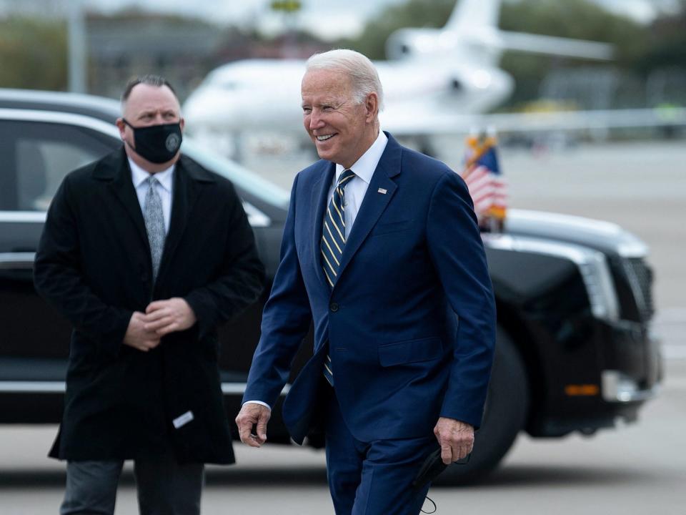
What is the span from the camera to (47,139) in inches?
525

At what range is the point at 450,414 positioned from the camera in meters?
7.02

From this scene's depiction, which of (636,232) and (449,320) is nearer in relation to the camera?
(449,320)

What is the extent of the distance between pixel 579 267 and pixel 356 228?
683 centimetres

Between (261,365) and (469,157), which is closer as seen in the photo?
(261,365)

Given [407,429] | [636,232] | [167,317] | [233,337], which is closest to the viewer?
[407,429]

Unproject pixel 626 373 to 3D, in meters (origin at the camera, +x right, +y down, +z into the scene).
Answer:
(1.42, 0.58, 14.01)

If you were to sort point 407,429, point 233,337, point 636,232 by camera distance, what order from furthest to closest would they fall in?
point 636,232 → point 233,337 → point 407,429

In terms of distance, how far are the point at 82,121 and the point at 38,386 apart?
1.31 m

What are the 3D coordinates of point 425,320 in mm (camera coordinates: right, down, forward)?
(217, 166, 7328)

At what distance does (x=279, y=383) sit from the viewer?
769cm

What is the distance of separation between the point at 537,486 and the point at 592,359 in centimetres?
86

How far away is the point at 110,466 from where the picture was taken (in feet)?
30.0

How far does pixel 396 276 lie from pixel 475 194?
8.31m

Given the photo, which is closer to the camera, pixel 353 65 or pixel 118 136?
pixel 353 65

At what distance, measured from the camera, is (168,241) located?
929 cm

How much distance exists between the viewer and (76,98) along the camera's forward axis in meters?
13.8

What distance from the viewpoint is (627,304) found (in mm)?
14289

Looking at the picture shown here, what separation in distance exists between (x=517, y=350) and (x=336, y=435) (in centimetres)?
653

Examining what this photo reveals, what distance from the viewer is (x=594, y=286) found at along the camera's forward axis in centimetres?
1405

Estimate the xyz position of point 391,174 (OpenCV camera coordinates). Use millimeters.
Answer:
(129, -217, 7344)

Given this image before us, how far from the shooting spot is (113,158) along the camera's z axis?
376 inches

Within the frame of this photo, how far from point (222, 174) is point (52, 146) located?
896mm
